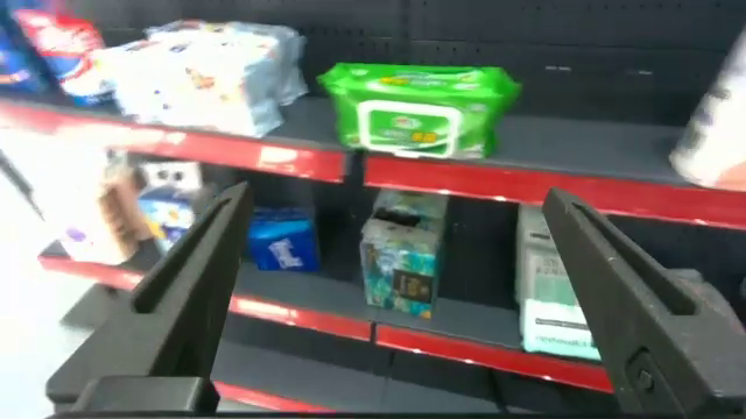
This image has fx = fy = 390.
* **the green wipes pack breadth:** 108mm
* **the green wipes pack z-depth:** 432mm
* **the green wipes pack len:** 193mm
